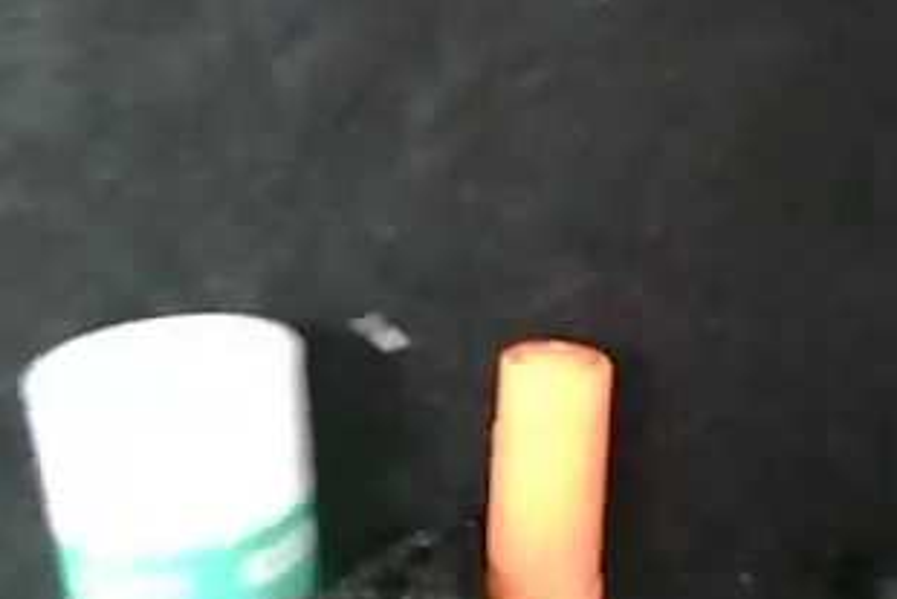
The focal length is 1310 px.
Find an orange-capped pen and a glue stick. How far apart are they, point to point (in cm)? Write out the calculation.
Orange-capped pen: at (536, 496), depth: about 11.1 cm
Glue stick: at (177, 484), depth: about 10.2 cm
Difference across the image: about 2.8 cm
Depth difference = 11.1 - 10.2 = 0.9 cm
Distance = sqrt(difference across the image^2 + depth difference^2) = sqrt(2.8^2 + 0.9^2) = 2.9 cm
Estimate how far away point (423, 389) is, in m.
0.117
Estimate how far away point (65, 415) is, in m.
0.102
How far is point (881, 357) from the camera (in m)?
0.115
